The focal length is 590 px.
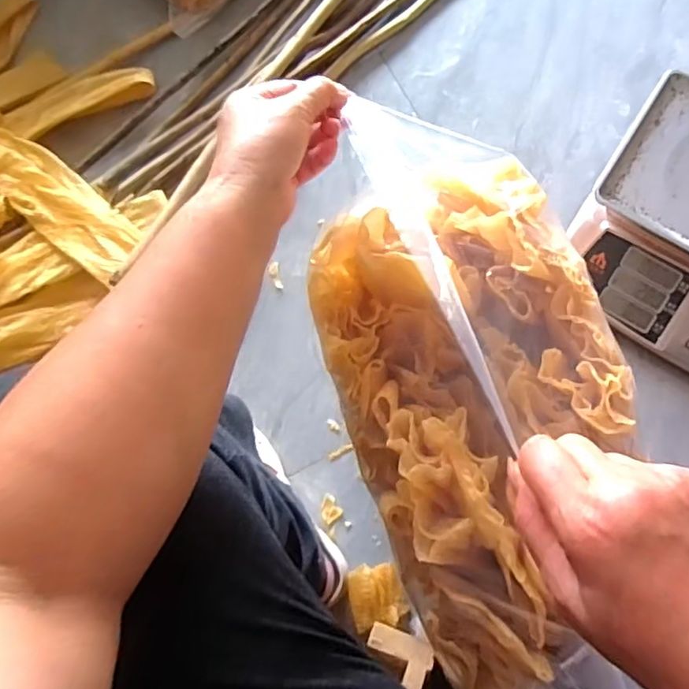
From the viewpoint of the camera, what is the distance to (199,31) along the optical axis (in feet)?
3.135

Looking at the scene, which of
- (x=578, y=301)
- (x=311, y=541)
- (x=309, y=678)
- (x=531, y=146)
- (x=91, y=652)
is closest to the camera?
(x=91, y=652)

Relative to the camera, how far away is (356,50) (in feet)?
2.927

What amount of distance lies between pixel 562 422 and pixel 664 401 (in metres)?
0.459

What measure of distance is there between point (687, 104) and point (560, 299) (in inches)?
21.64

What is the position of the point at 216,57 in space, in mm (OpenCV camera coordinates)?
(-201, -463, 923)

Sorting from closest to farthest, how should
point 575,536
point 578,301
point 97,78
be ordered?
point 575,536 < point 578,301 < point 97,78

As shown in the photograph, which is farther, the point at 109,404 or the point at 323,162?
the point at 323,162

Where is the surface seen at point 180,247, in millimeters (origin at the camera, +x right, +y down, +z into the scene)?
(-83, -54, 321)

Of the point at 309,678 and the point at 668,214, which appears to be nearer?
the point at 309,678

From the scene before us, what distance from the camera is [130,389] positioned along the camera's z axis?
0.290 m

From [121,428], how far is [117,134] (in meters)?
0.755

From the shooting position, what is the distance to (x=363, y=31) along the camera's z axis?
0.898 metres

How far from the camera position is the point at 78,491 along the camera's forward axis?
0.280 m

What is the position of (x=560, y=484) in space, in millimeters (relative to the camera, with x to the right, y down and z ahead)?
(95, 59, 255)

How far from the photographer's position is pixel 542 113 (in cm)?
83.1

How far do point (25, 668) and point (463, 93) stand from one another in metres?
0.853

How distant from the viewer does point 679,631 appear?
22.7 cm

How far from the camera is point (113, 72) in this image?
3.090ft

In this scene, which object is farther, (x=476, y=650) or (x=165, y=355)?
(x=476, y=650)

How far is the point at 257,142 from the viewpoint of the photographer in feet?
1.125

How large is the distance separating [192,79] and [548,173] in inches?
22.65

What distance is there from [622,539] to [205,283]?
0.743 ft
